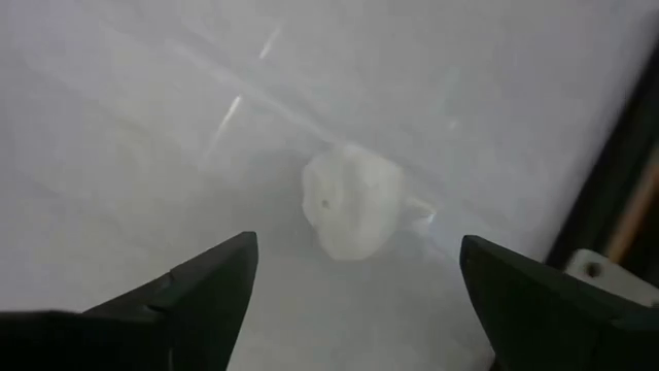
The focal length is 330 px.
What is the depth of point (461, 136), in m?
0.210
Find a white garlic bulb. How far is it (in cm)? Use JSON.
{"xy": [352, 201], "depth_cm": 19.8}
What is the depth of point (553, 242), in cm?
22.1
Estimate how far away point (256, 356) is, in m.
0.188
